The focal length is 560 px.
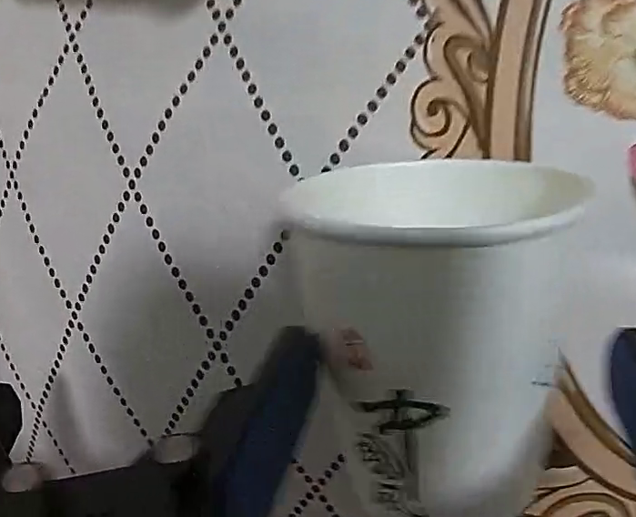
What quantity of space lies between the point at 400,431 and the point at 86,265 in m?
0.144

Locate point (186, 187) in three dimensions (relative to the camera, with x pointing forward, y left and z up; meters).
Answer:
(0.185, 0.045, 0.022)

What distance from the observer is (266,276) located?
18.3 cm

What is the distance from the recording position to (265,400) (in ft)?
0.310

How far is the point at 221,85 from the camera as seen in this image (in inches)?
6.84

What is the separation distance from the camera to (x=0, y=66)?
204mm

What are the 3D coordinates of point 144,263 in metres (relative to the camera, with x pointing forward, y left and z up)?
(0.197, 0.063, -0.003)

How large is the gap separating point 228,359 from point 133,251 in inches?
2.00

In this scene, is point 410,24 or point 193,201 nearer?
point 410,24

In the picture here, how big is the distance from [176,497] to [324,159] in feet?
0.383

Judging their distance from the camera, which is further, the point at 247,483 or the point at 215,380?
the point at 215,380

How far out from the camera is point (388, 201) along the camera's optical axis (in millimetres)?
154

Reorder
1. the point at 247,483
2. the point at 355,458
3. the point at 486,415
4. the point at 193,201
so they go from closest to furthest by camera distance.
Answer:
the point at 247,483 → the point at 486,415 → the point at 355,458 → the point at 193,201

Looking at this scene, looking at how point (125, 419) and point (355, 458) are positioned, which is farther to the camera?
point (125, 419)

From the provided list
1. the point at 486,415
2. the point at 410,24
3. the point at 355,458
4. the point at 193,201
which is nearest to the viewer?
the point at 486,415

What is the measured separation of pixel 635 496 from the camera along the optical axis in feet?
0.534

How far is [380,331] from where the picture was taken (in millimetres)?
104

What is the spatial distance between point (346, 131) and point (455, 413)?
9.2 cm

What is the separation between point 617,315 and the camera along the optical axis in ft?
0.499

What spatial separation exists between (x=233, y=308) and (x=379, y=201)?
0.066 m

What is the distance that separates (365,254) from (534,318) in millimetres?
33

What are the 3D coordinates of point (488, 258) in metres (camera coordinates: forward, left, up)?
(0.090, -0.028, 0.000)

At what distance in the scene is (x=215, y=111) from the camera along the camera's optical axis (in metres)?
0.176
